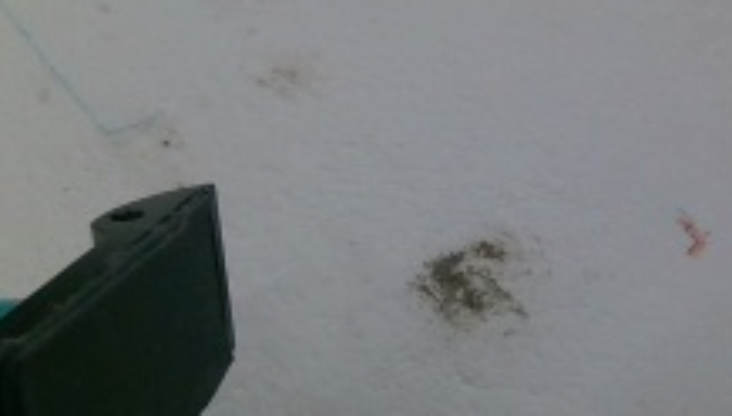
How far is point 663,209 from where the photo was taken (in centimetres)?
17.0

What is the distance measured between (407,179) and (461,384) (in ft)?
0.174

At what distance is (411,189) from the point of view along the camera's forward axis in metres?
0.171

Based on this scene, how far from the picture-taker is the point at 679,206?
0.171m

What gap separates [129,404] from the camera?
79 mm

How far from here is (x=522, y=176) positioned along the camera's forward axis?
0.574ft

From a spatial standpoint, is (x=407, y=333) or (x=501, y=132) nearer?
(x=407, y=333)

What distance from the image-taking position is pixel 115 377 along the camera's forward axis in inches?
3.00

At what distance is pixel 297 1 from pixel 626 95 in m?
0.099

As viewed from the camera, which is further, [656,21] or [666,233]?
[656,21]

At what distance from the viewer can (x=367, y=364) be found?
0.470ft

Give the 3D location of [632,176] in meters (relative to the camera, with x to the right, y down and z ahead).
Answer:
(0.068, -0.008, 0.176)

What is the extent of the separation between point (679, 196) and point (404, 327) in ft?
0.260

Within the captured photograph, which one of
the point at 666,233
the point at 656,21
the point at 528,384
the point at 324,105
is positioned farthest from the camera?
the point at 656,21

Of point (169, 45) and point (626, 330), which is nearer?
point (626, 330)

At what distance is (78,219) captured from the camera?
0.163m

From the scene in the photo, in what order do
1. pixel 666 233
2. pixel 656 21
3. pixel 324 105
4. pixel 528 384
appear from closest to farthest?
pixel 528 384
pixel 666 233
pixel 324 105
pixel 656 21

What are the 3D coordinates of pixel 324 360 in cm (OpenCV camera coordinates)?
(-0.7, 2.9, 14.3)

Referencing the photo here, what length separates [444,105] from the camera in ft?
0.624

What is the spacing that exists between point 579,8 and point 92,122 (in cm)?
14.2

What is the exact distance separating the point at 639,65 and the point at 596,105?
26 mm

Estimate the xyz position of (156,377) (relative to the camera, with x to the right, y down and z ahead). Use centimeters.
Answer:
(-2.2, 1.8, 8.4)

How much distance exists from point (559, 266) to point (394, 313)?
3.8 centimetres
